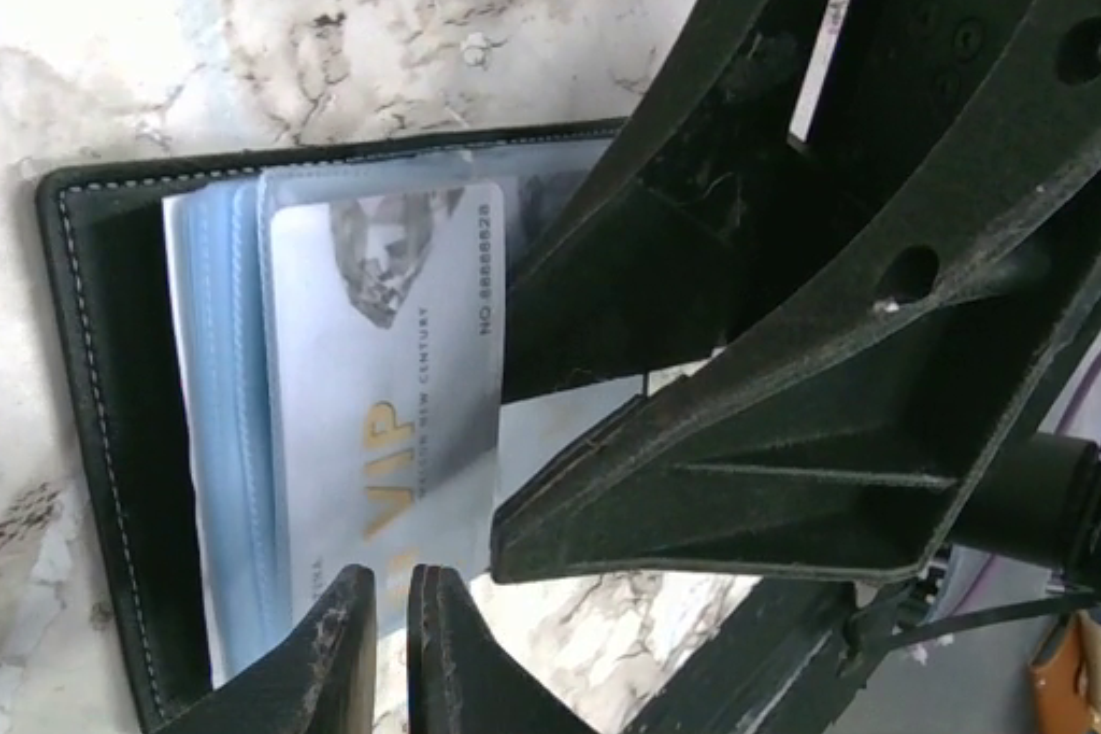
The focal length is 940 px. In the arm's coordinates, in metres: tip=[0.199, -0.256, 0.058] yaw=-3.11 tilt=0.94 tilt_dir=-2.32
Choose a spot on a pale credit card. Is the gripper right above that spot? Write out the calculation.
Pale credit card: at (388, 263)
Spot straight below the gripper: (312, 549)
Offset right in the image ≈ 0.016 m
Offset up in the image ≈ 0.049 m
Image right, in the arm's axes = (cos(yaw), sin(yaw)) = (cos(-3.11), sin(-3.11)) = (-1.000, -0.032)
Image up, in the arm's axes = (-sin(yaw), cos(yaw)) = (0.032, -1.000)
Move = offset right × image right + offset up × image up = 0.016 × (-1.000, -0.032) + 0.049 × (0.032, -1.000) = (-0.014, -0.050) m
Goal = tip + move = (0.199, -0.256) + (-0.014, -0.050) = (0.185, -0.306) m
Distance to move = √((-0.014)² + (-0.050)²) = 0.052 m
Lined up (within 0.02 m)? 0.052 ≥ 0.02, so no
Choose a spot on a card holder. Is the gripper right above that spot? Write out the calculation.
Card holder: at (97, 199)
Spot straight below the gripper: (312, 549)
Offset right in the image ≈ -0.025 m
Offset up in the image ≈ 0.059 m
Image right, in the arm's axes = (cos(yaw), sin(yaw)) = (cos(-3.11), sin(-3.11)) = (-1.000, -0.032)
Image up, in the arm's axes = (-sin(yaw), cos(yaw)) = (0.032, -1.000)
Move = offset right × image right + offset up × image up = -0.025 × (-1.000, -0.032) + 0.059 × (0.032, -1.000) = (0.027, -0.058) m
Goal = tip + move = (0.199, -0.256) + (0.027, -0.058) = (0.226, -0.314) m
Distance to move = √(0.027² + (-0.058)²) = 0.064 m
Lined up (within 0.02 m)? 0.064 ≥ 0.02, so no
